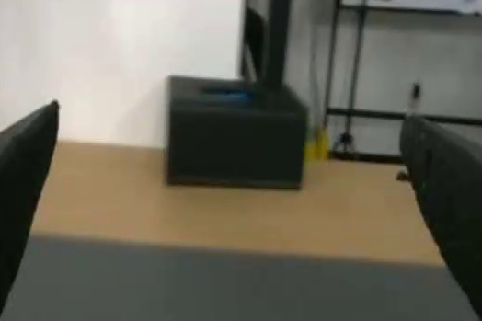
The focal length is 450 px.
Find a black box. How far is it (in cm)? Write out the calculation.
Position in the image: (235, 131)
Opposite edges: (168, 130), (306, 135)
Size in pixels = sqrt((306 - 168)^2 + (135 - 130)^2) = 138 px
Real size: about 19.8 cm
Depth = focal length * real size / size in pixels = 450 * 19.8 / 138 = 64.6 cm
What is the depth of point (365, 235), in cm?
57.0
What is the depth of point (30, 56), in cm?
73.5
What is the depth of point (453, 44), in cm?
308.6
